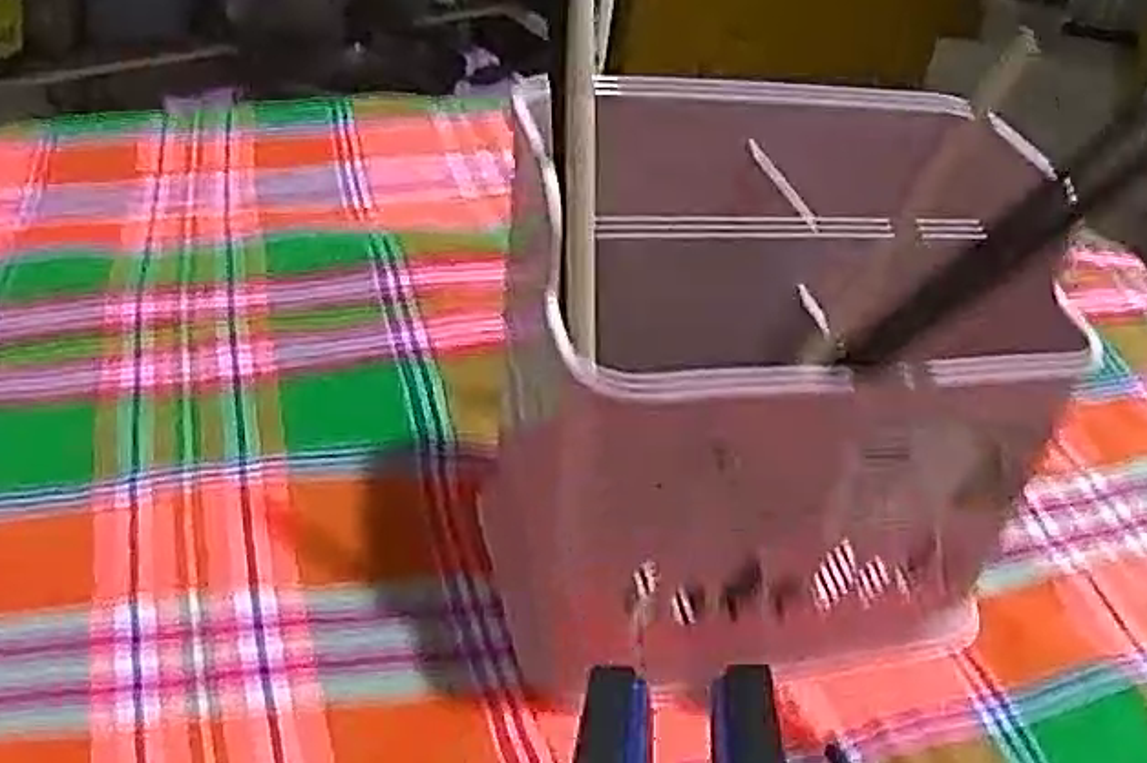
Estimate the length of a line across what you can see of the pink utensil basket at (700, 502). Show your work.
Physical span ~ 16.8 cm
Edges: (783, 664), (801, 86)
Apparent span = sqrt((801 - 783)**2 + (664 - 86)**2) = 578 px
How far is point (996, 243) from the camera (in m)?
0.237
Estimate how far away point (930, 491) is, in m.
0.296
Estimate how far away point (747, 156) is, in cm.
32.0
